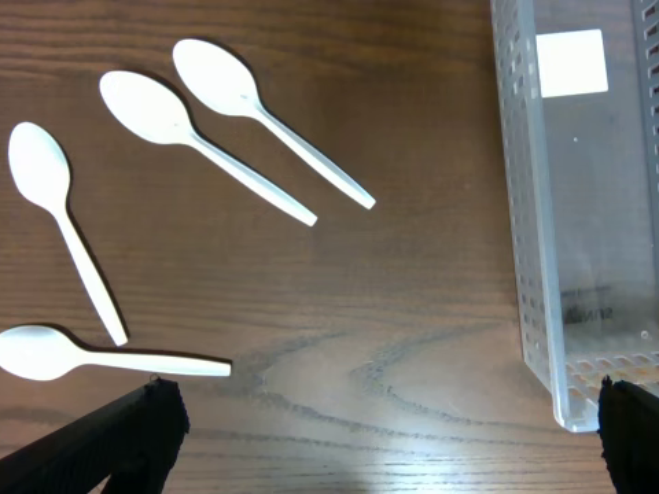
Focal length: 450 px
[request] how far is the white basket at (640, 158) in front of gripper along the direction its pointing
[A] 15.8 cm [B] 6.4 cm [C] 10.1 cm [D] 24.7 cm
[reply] D
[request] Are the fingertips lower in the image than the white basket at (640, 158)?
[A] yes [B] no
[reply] A
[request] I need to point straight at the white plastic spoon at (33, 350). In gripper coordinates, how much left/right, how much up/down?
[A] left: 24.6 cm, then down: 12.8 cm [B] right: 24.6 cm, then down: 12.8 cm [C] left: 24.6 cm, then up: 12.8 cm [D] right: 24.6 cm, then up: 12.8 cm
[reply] A
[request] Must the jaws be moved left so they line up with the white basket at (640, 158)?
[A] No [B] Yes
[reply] A
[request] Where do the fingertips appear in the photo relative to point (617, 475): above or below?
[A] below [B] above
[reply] B
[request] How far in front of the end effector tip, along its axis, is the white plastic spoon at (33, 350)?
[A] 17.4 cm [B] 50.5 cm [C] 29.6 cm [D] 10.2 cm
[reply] A
